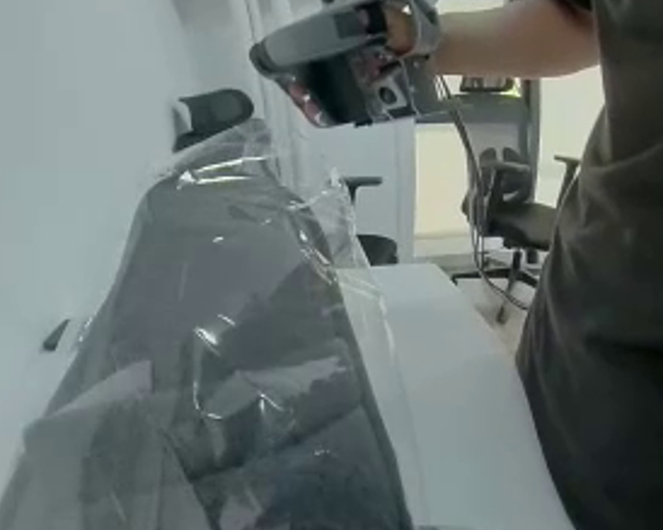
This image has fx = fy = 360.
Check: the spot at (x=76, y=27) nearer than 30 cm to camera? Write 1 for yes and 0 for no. 0
